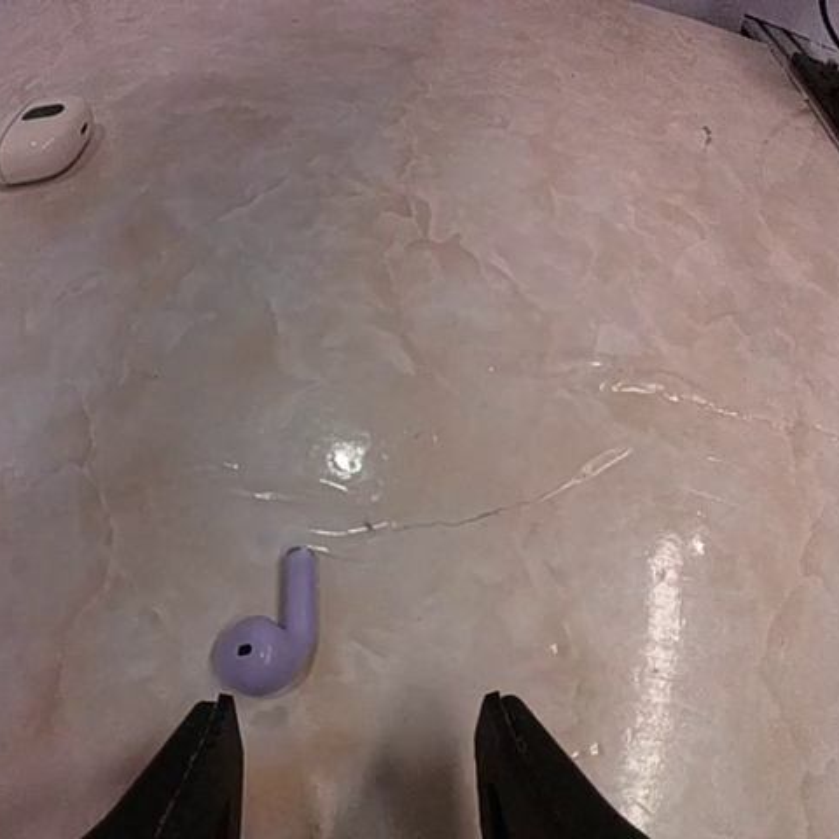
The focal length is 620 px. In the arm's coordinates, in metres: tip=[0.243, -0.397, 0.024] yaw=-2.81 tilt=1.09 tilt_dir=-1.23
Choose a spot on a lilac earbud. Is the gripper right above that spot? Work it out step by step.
Lilac earbud: pixel (270, 638)
Where the gripper would land: (360, 738)
Offset right in the image ≈ -0.017 m
Offset up in the image ≈ 0.019 m
Image right, in the arm's axes = (cos(yaw), sin(yaw)) = (cos(-2.81), sin(-2.81)) = (-0.946, -0.326)
Image up, in the arm's axes = (-sin(yaw), cos(yaw)) = (0.326, -0.946)
Move = offset right × image right + offset up × image up = -0.017 × (-0.946, -0.326) + 0.019 × (0.326, -0.946) = (0.022, -0.012) m
Goal = tip + move = (0.243, -0.397) + (0.022, -0.012) = (0.265, -0.409) m
Length of the move = √(0.022² + (-0.012)²) = 0.025 m
Lined up (within 0.02 m)? 0.025 ≥ 0.02, so no
